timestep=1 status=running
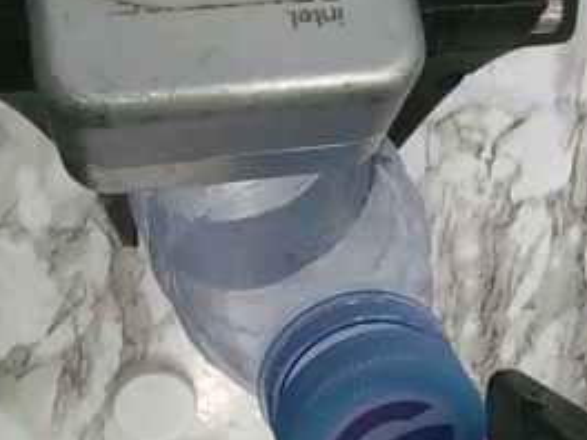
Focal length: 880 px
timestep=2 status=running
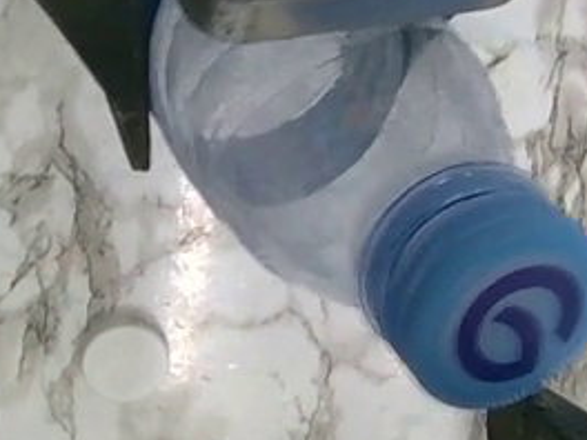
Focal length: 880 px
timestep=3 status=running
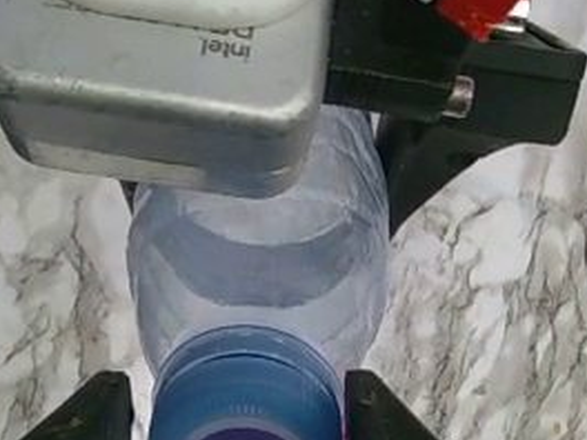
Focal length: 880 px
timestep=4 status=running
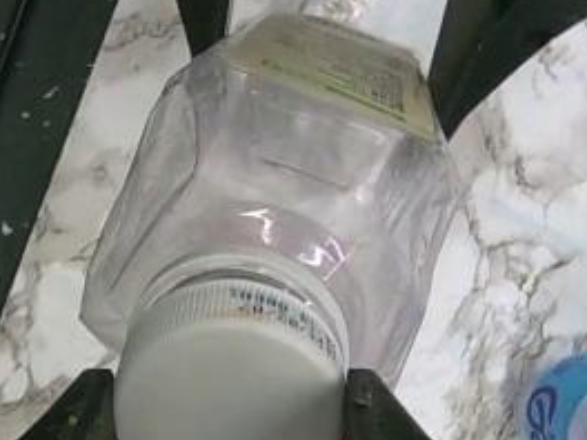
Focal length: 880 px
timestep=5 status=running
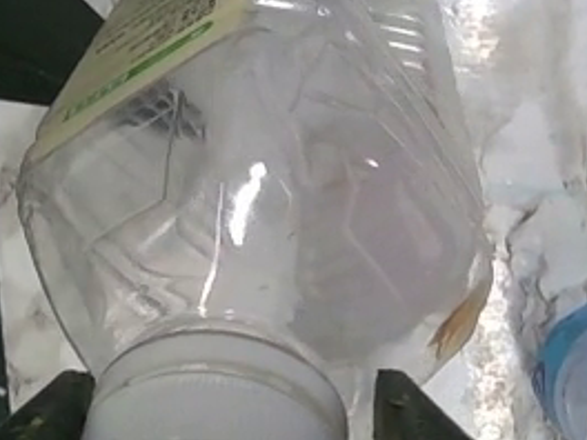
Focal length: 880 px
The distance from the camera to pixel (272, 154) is 14.6 centimetres.
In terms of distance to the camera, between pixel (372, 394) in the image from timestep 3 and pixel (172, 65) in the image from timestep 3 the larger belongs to pixel (372, 394) in the image from timestep 3.
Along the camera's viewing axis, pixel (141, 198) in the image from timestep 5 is 15.1 centimetres out.
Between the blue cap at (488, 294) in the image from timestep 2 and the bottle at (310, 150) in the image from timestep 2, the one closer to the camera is the blue cap.
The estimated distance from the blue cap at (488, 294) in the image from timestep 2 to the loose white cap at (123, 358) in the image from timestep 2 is 29.4 centimetres.
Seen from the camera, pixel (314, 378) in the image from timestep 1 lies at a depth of 12.6 centimetres.
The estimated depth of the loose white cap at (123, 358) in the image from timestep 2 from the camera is 38.5 centimetres.
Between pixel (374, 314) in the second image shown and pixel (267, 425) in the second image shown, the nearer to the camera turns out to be pixel (374, 314) in the second image shown.
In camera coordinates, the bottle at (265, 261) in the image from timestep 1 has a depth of 15.0 centimetres.
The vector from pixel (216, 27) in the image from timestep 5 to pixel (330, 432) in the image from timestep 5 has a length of 7.3 centimetres.
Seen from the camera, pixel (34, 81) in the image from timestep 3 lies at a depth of 9.8 centimetres.
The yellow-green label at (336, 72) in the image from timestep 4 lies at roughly 19.3 centimetres from the camera.
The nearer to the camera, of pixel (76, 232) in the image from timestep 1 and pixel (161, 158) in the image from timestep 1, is pixel (161, 158) in the image from timestep 1.
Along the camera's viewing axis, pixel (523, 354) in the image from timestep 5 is 38.6 centimetres out.
